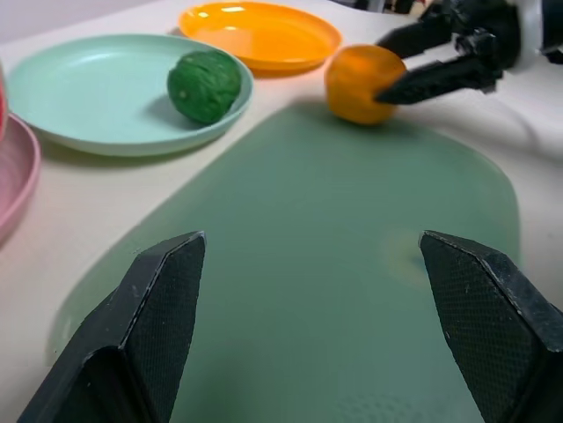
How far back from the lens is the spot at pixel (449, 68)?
approx. 25.8 cm
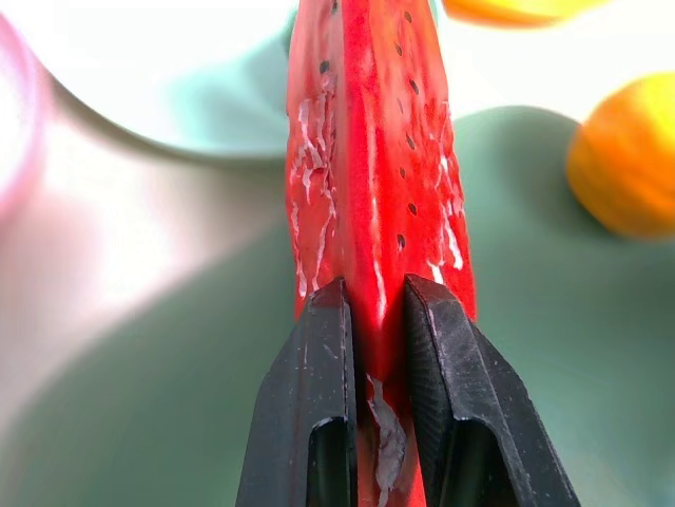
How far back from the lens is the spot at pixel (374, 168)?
approx. 8.8 cm
